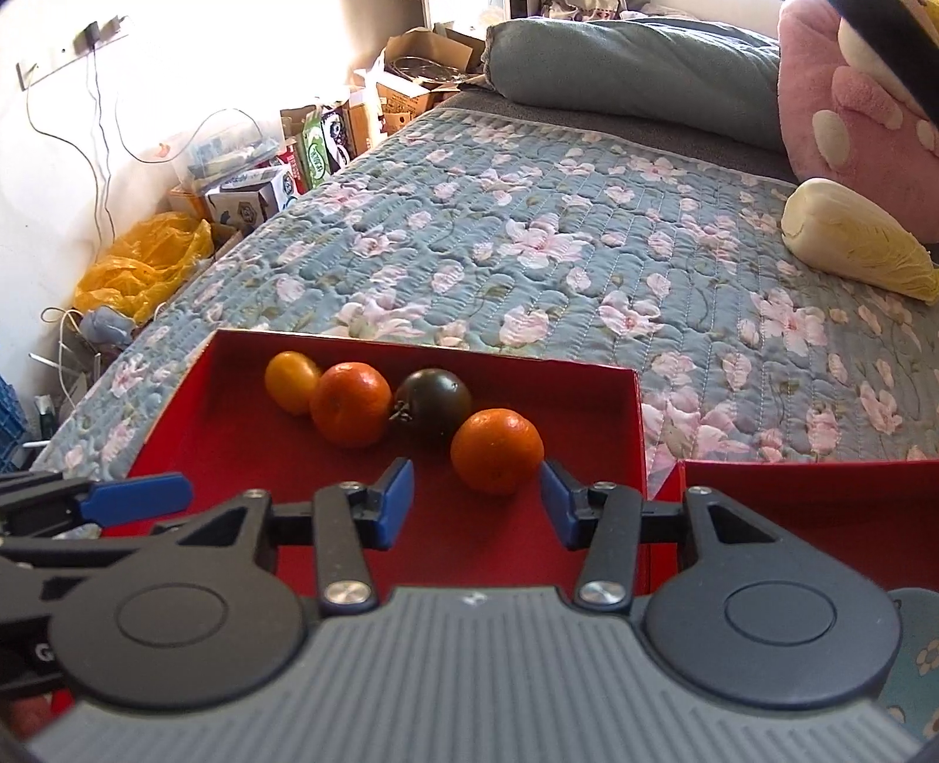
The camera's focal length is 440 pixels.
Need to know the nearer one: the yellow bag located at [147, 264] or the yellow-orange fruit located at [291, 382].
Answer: The yellow-orange fruit.
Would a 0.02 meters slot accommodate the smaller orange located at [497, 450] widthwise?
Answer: Nope.
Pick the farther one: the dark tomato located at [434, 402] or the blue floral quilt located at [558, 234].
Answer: The blue floral quilt.
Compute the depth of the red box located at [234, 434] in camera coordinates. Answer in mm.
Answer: About 215 millimeters.
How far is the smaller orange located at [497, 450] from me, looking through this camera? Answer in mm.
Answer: About 174 millimeters.
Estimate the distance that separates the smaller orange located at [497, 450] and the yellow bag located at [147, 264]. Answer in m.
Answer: About 1.108 meters.
